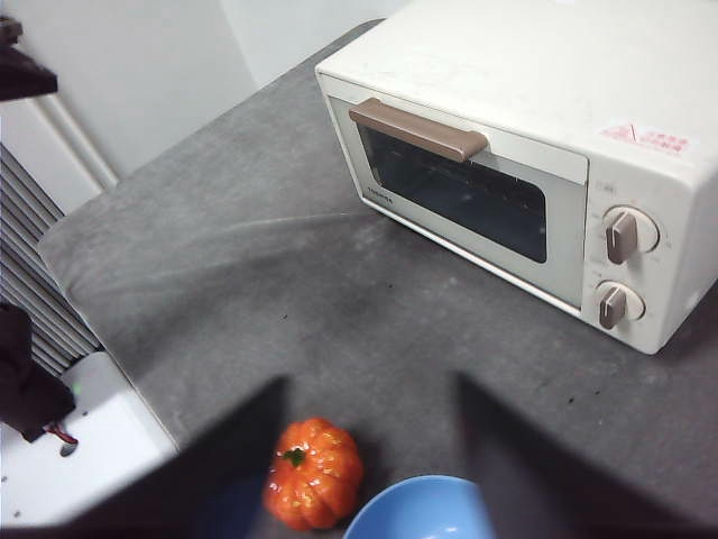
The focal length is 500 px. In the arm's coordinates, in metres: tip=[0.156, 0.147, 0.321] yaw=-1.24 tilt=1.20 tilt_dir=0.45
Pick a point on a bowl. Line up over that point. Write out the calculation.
Bowl: at (421, 514)
Where the gripper would land: below the picture
Gap right in the picture ~ -0.039 m
Gap up in the picture ~ 0.074 m
Picture right, in the arm's axes = (cos(yaw), sin(yaw)) = (cos(-1.24), sin(-1.24)) = (0.325, -0.946)
Picture up, in the arm's axes = (-sin(yaw), cos(yaw)) = (0.946, 0.325)
Move = gap right * picture right + gap up * picture up = -0.039 * (0.325, -0.946) + 0.074 * (0.946, 0.325) = (0.057, 0.061) m
Goal = tip + move = (0.156, 0.147) + (0.057, 0.061) = (0.213, 0.208) m
Distance to move = sqrt(0.057**2 + 0.061**2) = 0.083 m
Lined up already (within 0.02 m)? 0.083 >= 0.02, so no
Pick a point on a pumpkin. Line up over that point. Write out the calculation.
Pumpkin: at (314, 475)
Where the gripper would land: below the picture
Gap right in the picture ~ -0.111 m
Gap up in the picture ~ 0.097 m
Picture right, in the arm's axes = (cos(yaw), sin(yaw)) = (cos(-1.24), sin(-1.24)) = (0.325, -0.946)
Picture up, in the arm's axes = (-sin(yaw), cos(yaw)) = (0.946, 0.325)
Move = gap right * picture right + gap up * picture up = -0.111 * (0.325, -0.946) + 0.097 * (0.946, 0.325) = (0.056, 0.137) m
Goal = tip + move = (0.156, 0.147) + (0.056, 0.137) = (0.212, 0.284) m
Distance to move = sqrt(0.056**2 + 0.137**2) = 0.148 m
Lined up already (within 0.02 m)? 0.148 >= 0.02, so no
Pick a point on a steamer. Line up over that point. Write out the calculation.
Steamer: at (527, 158)
Where the gripper would land: below the picture
Gap right in the picture ~ 0.083 m
Gap up in the picture ~ 0.243 m
Picture right, in the arm's axes = (cos(yaw), sin(yaw)) = (cos(-1.24), sin(-1.24)) = (0.325, -0.946)
Picture up, in the arm's axes = (-sin(yaw), cos(yaw)) = (0.946, 0.325)
Move = gap right * picture right + gap up * picture up = 0.083 * (0.325, -0.946) + 0.243 * (0.946, 0.325) = (0.257, 0.000) m
Goal = tip + move = (0.156, 0.147) + (0.257, 0.000) = (0.413, 0.147) m
Distance to move = sqrt(0.257**2 + 0.000**2) = 0.257 m
Lined up already (within 0.02 m)? 0.257 >= 0.02, so no
